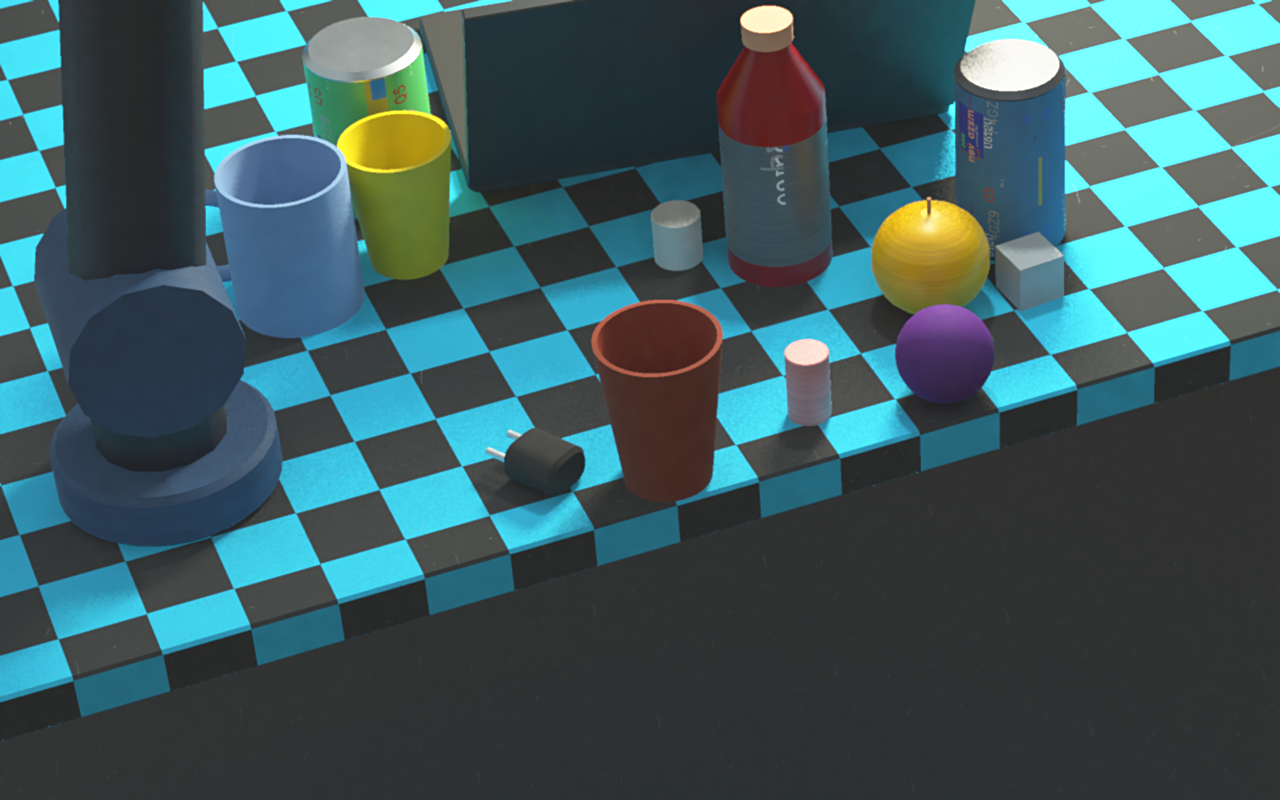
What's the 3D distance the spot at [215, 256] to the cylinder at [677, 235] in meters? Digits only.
0.30
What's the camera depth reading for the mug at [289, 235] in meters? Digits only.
2.04
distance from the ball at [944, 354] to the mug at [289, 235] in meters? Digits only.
0.40
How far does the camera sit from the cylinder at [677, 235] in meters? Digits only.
2.10
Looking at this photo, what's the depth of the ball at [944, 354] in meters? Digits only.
1.95
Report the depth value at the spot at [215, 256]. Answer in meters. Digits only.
2.16
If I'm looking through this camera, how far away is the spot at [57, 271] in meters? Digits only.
1.90
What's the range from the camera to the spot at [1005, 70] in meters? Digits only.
2.04
